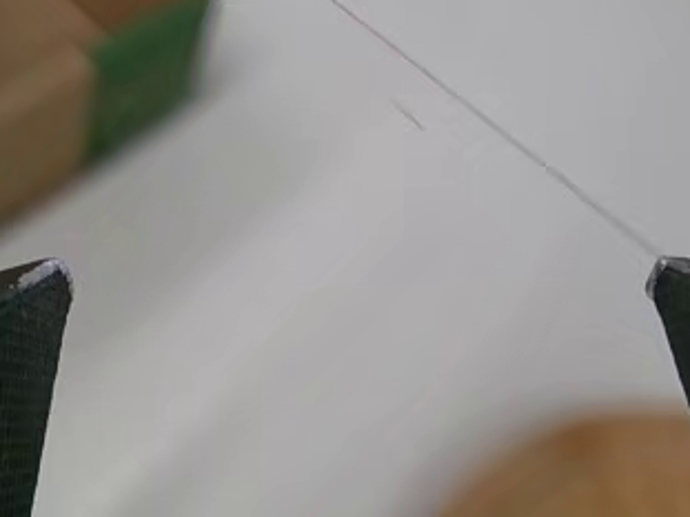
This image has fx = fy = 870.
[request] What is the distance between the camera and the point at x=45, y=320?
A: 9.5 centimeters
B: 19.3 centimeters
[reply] A
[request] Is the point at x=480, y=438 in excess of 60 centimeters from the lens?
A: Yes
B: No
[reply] B
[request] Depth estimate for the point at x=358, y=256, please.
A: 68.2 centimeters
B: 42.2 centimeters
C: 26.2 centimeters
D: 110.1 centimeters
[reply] C
